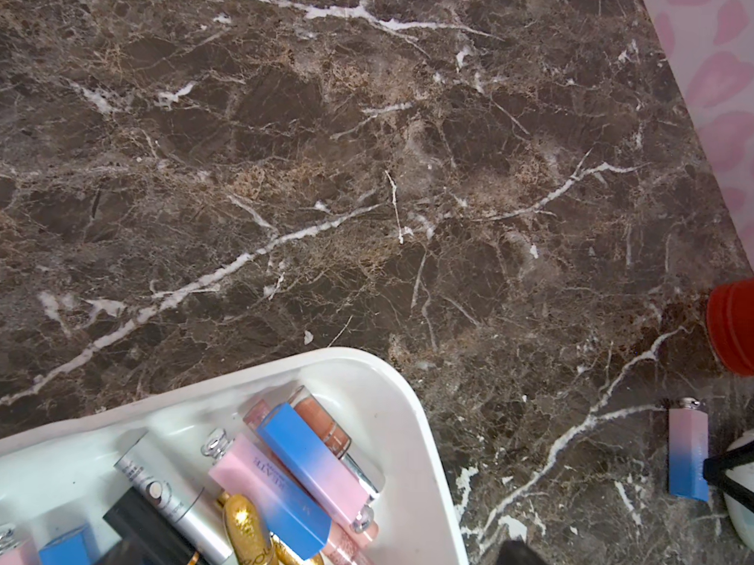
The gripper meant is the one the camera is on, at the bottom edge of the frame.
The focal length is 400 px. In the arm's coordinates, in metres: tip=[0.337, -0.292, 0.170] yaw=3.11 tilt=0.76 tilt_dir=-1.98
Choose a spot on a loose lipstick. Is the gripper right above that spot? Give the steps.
Loose lipstick: at (687, 456)
Where the gripper would land: (243, 491)
Error right in the image ≈ 0.382 m
Error up in the image ≈ 0.005 m
Image right, in the arm's axes = (cos(yaw), sin(yaw)) = (cos(3.11), sin(3.11)) = (-1.000, 0.032)
Image up, in the arm's axes = (-sin(yaw), cos(yaw)) = (-0.032, -1.000)
Move = error right * image right + error up * image up = 0.382 * (-1.000, 0.032) + 0.005 * (-0.032, -1.000) = (-0.382, 0.007) m
Target = tip + move = (0.337, -0.292) + (-0.382, 0.007) = (-0.045, -0.285) m
Distance to move = sqrt((-0.382)^2 + 0.007^2) = 0.382 m
Lined up (within 0.02 m)? 0.382 >= 0.02, so no
